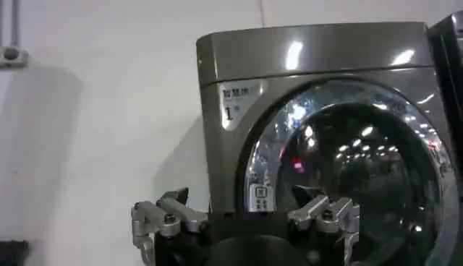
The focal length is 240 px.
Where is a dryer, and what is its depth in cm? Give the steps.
Location: (325, 121)
Endpoints: (207, 156), (449, 140)
Size in pixels = √((449 - 207)² + (156 - 140)²) = 243 px
Real size ≈ 67.2 cm
Depth = focal length · real size / size in pixels = 240 · 67.2 / 243 = 66.4 cm
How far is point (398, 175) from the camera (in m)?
0.655
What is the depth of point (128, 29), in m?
1.384
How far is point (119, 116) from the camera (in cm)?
128.4
